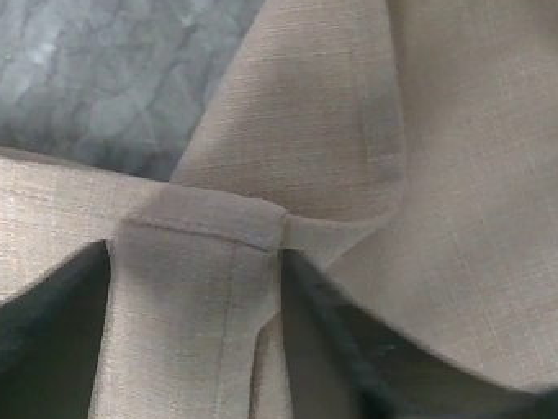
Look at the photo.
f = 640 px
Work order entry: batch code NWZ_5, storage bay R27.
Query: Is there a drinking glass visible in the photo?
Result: No, there is no drinking glass visible in the photo.
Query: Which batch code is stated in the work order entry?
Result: NWZ_5
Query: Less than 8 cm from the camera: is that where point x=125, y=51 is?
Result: no
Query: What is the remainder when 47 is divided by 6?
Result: The remainder when 47 is divided by 6 is 5.
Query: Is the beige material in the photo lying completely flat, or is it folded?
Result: It is folded.
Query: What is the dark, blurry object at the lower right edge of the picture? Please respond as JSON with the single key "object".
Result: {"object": "gripper finger"}
